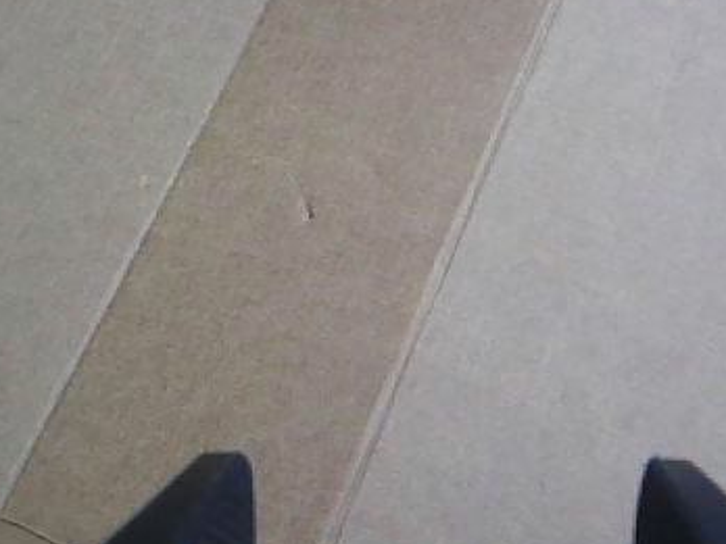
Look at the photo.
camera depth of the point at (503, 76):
13 inches.
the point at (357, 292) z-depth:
12 inches.
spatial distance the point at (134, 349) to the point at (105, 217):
2 inches.
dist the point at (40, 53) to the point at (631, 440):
9 inches.
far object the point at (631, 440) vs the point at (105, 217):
The point at (105, 217).
